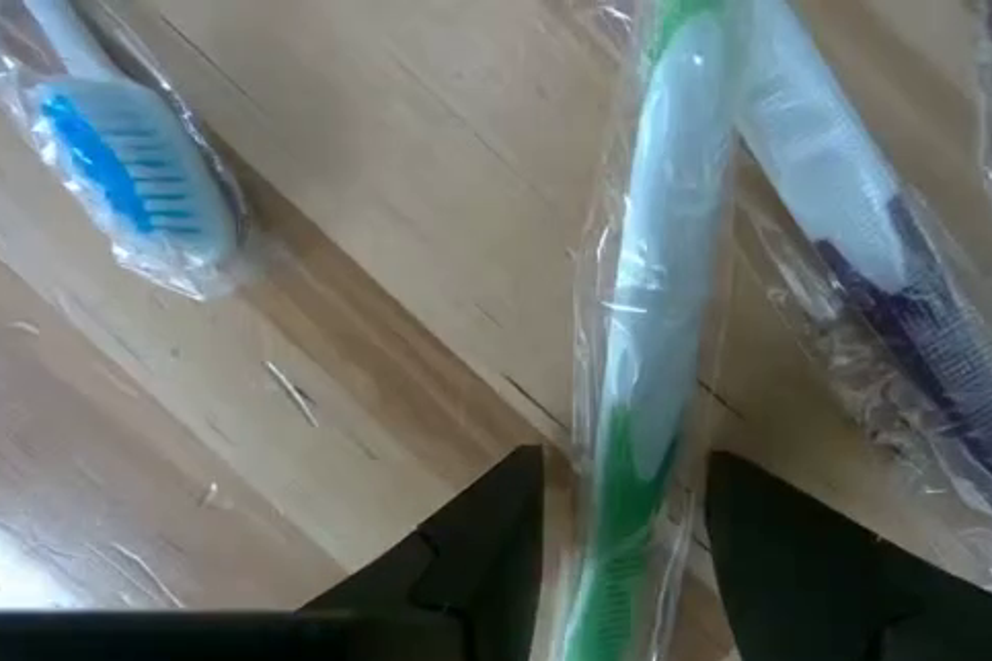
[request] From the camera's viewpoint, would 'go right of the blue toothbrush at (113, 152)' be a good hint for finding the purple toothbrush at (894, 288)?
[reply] yes
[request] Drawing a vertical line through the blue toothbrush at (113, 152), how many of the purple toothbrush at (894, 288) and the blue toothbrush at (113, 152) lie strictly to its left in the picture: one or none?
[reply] none
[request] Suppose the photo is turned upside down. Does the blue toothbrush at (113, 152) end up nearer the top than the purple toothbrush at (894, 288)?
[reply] no
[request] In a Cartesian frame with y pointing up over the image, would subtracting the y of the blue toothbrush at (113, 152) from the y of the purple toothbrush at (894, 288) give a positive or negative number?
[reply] negative
